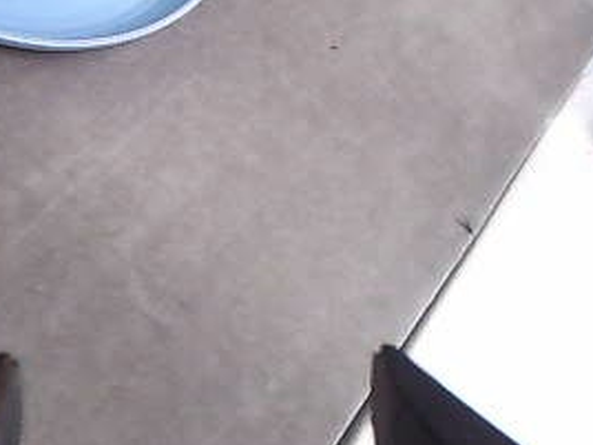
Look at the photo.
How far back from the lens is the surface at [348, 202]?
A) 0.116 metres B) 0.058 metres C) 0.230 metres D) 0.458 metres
D)
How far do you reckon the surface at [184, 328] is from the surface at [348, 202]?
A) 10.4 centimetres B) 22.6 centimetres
A)
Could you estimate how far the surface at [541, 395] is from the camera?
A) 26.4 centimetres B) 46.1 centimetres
B)
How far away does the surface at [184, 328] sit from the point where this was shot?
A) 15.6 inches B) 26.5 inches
A)
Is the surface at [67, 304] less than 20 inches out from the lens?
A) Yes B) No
A)
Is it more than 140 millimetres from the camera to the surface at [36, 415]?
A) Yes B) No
A)
